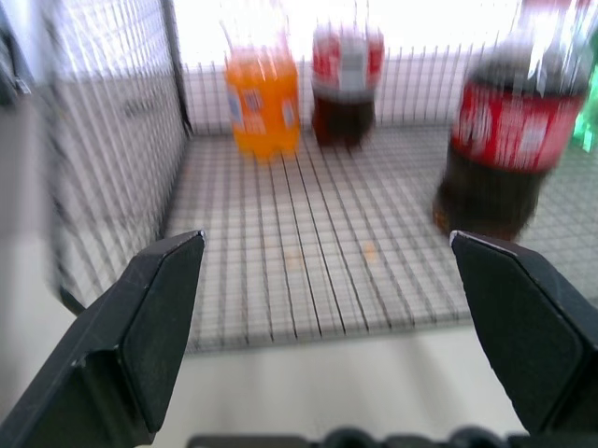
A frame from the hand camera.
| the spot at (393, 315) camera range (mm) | 218 |
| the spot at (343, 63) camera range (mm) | 299 |
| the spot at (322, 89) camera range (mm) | 318 |
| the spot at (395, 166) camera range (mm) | 363 |
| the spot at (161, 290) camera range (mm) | 72 |
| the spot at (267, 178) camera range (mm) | 340 |
